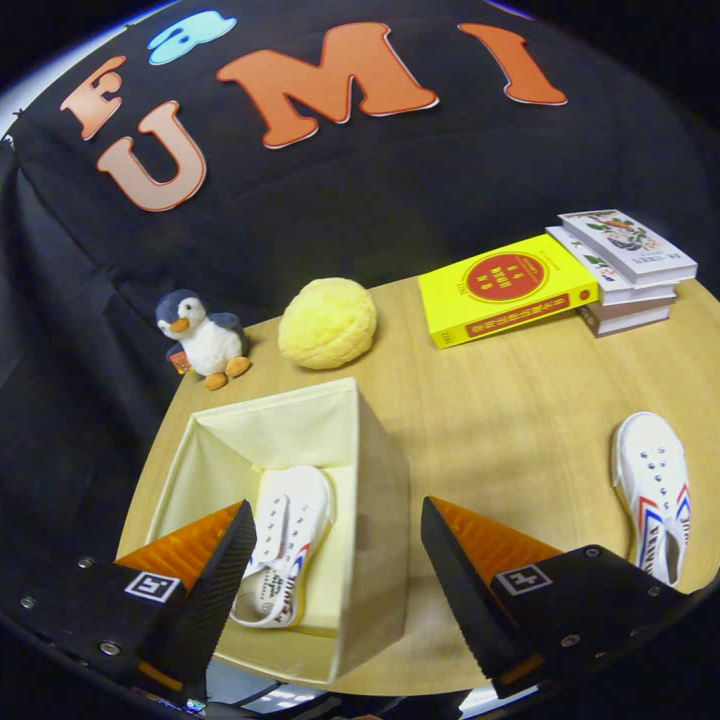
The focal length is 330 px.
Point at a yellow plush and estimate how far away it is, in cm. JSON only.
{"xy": [329, 316], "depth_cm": 46.2}
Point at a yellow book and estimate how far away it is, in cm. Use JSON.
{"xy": [525, 281], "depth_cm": 40.5}
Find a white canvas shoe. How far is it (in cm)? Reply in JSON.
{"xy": [294, 518], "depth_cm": 31.3}
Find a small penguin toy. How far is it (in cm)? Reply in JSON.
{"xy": [209, 336], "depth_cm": 58.5}
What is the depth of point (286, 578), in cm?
26.1
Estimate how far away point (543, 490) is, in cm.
26.3
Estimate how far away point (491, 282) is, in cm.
44.6
